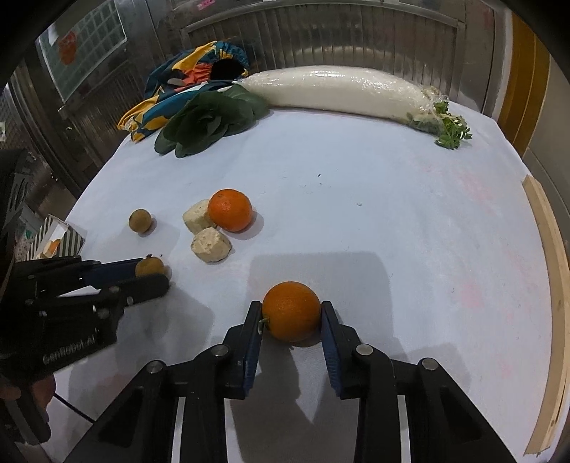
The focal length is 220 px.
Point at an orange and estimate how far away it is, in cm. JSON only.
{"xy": [289, 307], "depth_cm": 10.2}
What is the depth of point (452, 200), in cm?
15.5
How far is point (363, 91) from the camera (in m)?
0.206
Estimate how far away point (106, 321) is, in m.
0.077
